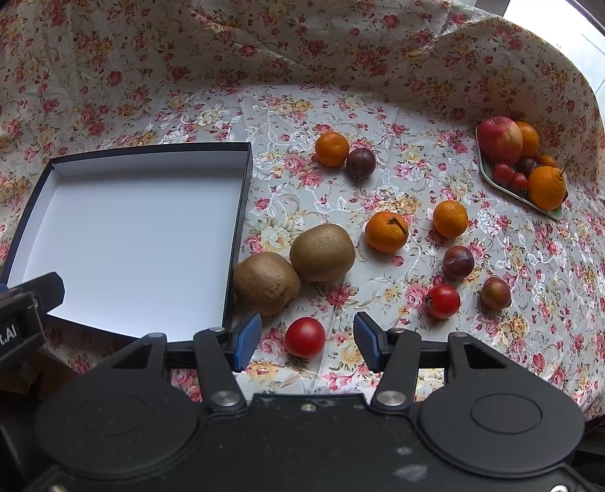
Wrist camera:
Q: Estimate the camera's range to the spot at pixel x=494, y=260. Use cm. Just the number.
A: 28.5
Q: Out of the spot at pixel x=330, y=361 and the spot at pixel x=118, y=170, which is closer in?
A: spot at pixel x=330, y=361
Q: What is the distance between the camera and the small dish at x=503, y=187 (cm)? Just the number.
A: 33.8
